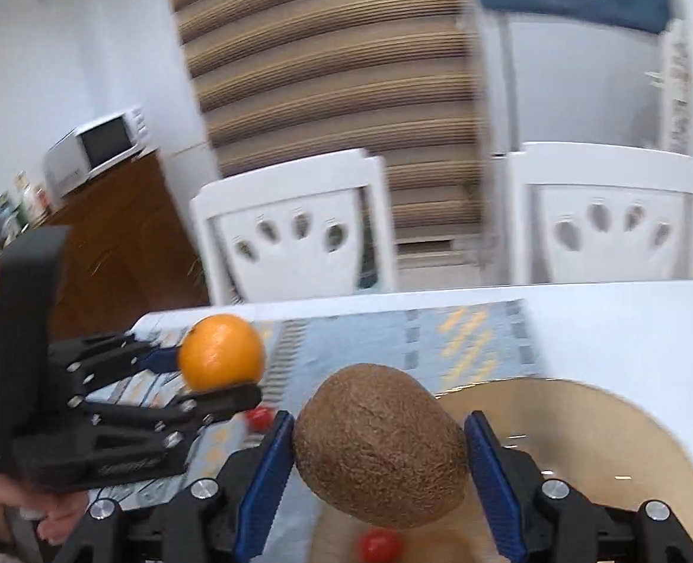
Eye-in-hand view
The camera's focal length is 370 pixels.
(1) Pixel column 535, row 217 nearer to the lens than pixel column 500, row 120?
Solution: yes
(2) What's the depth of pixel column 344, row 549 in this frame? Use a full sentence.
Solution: From the look of it, pixel column 344, row 549 is 19.9 centimetres from the camera.
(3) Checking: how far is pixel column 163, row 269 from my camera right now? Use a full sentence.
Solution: From the lens, pixel column 163, row 269 is about 163.1 centimetres away.
